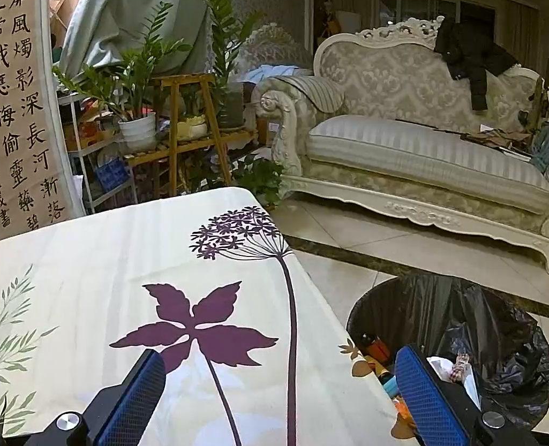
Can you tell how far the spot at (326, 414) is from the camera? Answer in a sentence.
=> The photo places the spot at (326, 414) at a depth of 0.2 metres.
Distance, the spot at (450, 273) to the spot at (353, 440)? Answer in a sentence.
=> The distance from the spot at (450, 273) to the spot at (353, 440) is 1.4 metres.
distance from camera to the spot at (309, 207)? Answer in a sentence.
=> Seen from the camera, the spot at (309, 207) lies at a depth of 1.8 metres.
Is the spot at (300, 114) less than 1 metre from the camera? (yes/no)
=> No.
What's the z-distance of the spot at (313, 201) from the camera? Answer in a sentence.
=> From the viewpoint of this photo, the spot at (313, 201) is 1.9 metres away.
